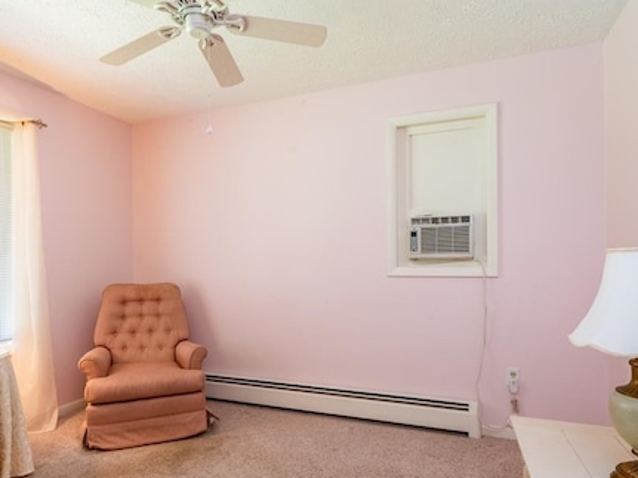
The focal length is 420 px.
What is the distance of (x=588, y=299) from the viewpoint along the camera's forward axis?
2.59m

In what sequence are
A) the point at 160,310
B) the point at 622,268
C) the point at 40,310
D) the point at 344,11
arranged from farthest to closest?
the point at 160,310, the point at 40,310, the point at 344,11, the point at 622,268

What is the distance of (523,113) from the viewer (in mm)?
2747

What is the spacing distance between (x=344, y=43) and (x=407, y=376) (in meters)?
2.16

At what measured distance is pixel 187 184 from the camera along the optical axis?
3554mm

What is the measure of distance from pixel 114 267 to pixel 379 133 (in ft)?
8.03

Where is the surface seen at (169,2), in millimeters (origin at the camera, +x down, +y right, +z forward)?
(-872, -559, 1546)

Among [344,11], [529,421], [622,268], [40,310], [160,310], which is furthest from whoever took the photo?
[160,310]

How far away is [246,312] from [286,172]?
45.9 inches

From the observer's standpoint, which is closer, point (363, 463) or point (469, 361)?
point (363, 463)

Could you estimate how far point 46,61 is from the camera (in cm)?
251

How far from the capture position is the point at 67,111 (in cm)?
310

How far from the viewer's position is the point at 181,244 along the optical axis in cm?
356

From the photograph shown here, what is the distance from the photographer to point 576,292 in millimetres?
2611

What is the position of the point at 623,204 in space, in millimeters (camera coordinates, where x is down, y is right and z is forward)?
(-167, 1551, 2304)

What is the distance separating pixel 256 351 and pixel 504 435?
5.88 ft

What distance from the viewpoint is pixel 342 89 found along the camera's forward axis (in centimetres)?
314

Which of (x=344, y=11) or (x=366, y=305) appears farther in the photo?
(x=366, y=305)

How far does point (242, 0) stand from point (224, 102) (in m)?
1.38

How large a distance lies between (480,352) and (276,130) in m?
2.16

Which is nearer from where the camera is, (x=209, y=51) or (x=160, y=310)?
(x=209, y=51)

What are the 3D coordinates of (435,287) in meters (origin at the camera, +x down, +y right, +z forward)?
(0.33, 0.77, 2.87)

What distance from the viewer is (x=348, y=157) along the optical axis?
3.10 m
